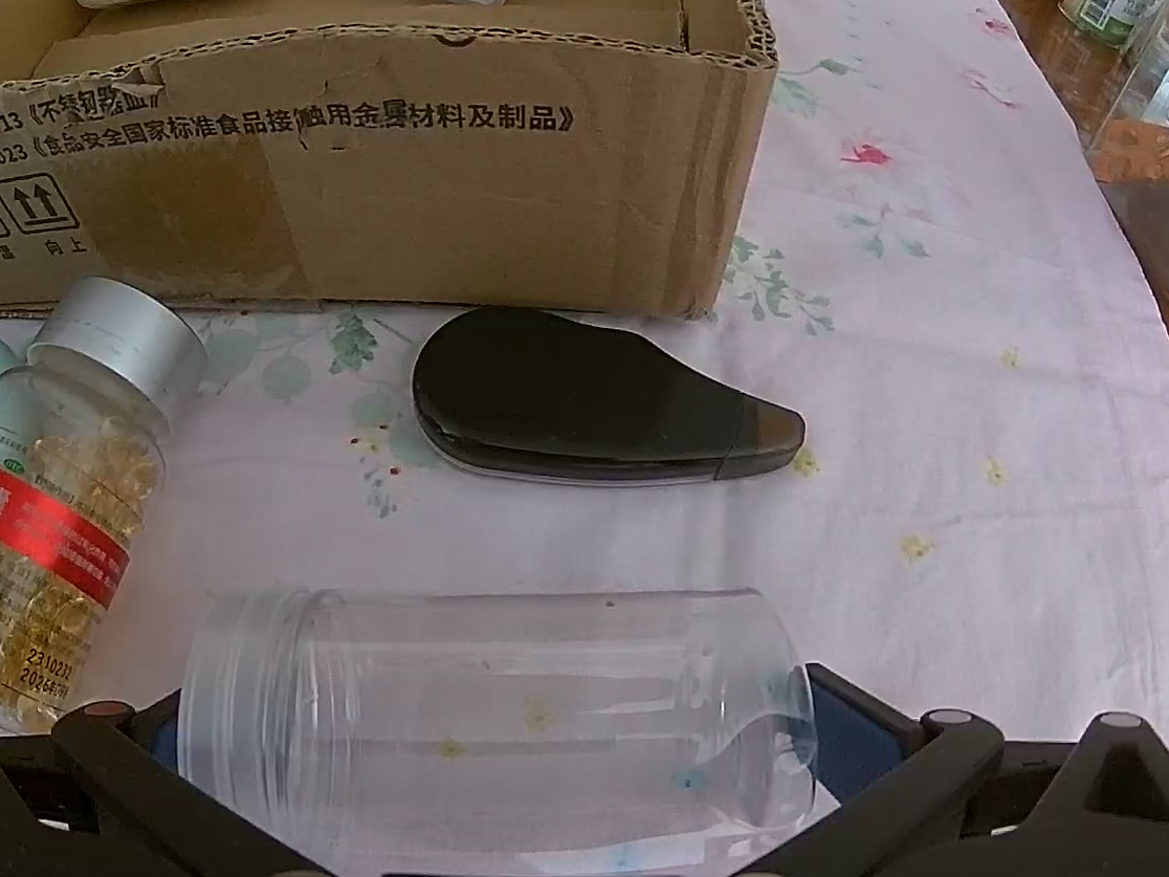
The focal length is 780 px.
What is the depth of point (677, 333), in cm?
18.5
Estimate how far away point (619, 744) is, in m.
0.12
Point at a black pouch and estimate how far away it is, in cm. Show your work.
Position in the image: (591, 407)
Edges: (412, 374), (804, 439)
Size in the image = √((804 − 412)² + (439 − 374)²) = 397 px
Actual size ≈ 8.7 cm
Depth = focal length × actual size ÷ size in the image = 780 × 8.7 ÷ 397 = 17.1 cm
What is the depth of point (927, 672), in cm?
14.9
